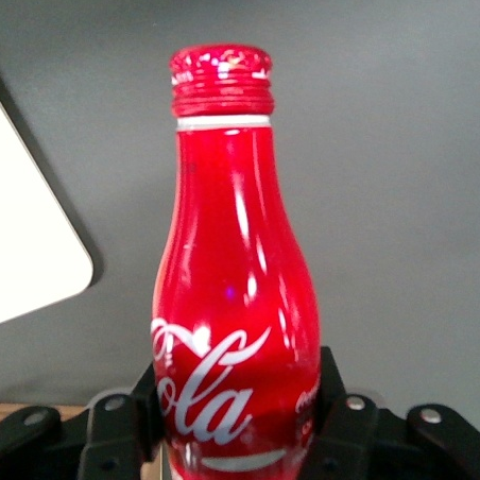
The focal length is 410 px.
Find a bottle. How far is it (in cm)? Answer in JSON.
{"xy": [236, 328], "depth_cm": 10.0}
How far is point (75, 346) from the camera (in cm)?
48.1
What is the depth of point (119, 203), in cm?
42.4
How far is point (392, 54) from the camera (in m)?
0.389
